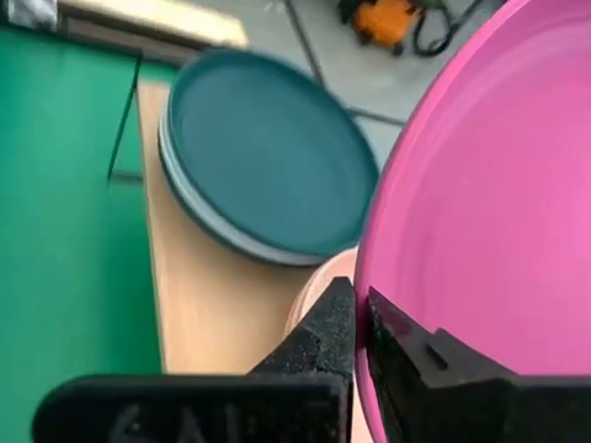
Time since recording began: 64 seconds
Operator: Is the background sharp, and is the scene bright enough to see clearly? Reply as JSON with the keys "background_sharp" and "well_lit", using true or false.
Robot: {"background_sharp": false, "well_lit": true}
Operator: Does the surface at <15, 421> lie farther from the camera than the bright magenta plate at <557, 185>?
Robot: Yes
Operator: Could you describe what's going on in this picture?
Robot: A black gripper reaches in from the bottom edge, with a bright pink plate at its fingers. Beyond it, a teal plate sits on a pale stack on a light wooden surface, with a peach-coloured round item partly hidden nearby. There is a green surface on the left and a blurry orange and black object at the top.
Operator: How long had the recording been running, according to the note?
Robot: The recording had been running for 64 seconds.
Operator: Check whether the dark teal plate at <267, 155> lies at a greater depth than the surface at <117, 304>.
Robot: No
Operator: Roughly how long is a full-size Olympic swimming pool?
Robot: 50 metres
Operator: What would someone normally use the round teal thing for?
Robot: Serving or eating food
